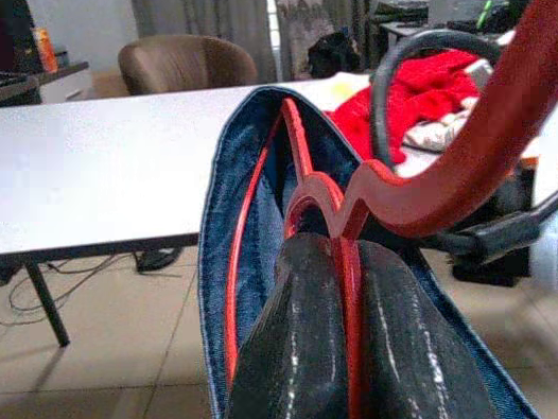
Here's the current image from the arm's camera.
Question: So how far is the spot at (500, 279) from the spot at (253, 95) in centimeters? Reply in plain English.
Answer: Somewhere around 13.9 centimeters.

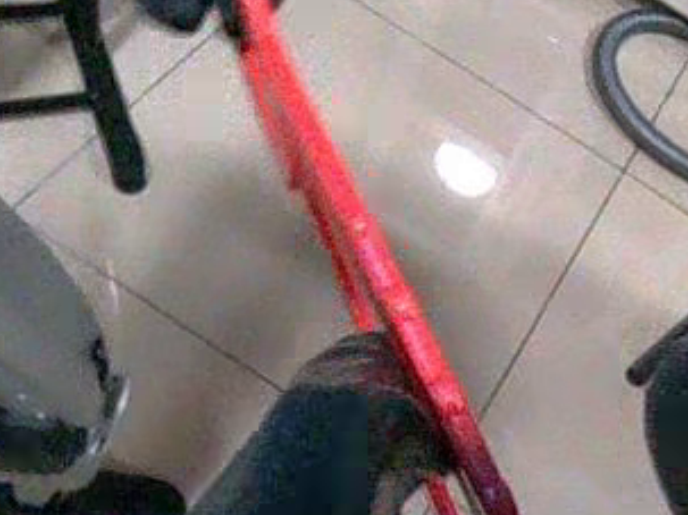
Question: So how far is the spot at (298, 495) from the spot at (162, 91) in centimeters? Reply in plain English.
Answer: Somewhere around 110.0 centimeters.

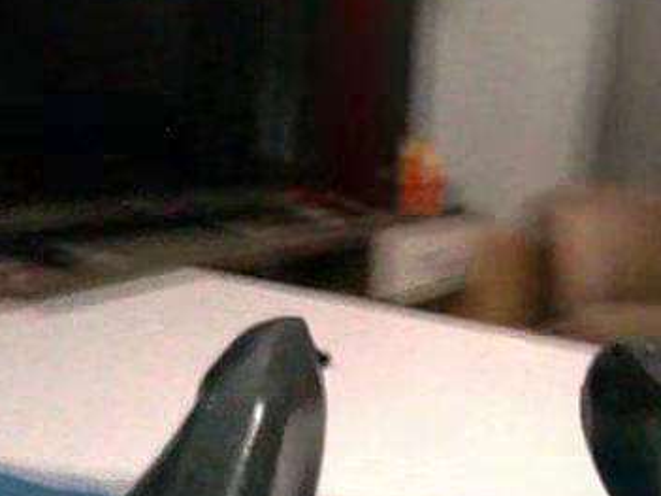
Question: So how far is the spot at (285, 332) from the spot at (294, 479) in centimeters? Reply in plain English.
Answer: Somewhere around 2.2 centimeters.

